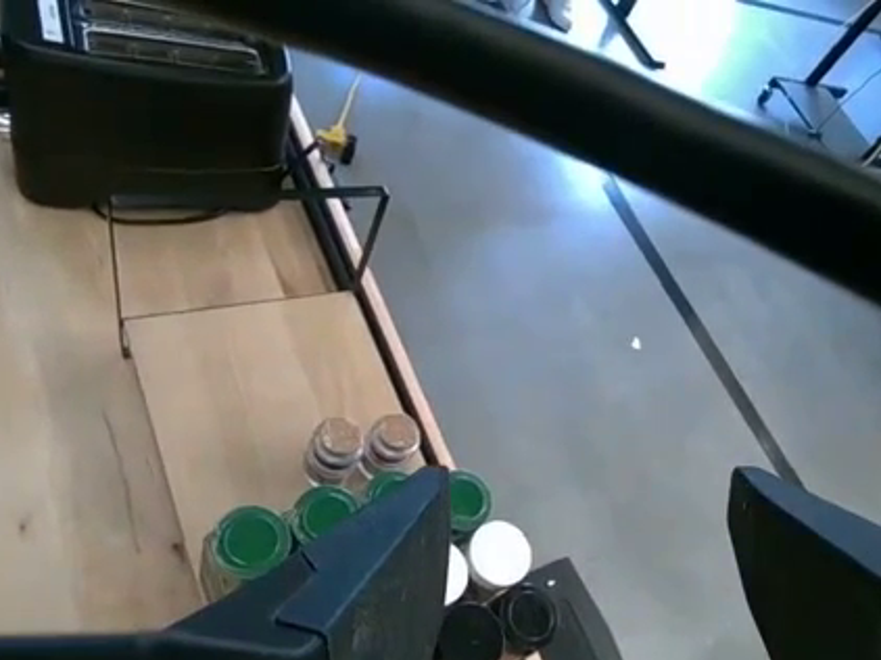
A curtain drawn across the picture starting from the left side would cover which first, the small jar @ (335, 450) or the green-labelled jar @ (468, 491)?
the small jar
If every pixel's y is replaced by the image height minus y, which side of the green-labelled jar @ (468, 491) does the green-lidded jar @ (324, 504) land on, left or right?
left
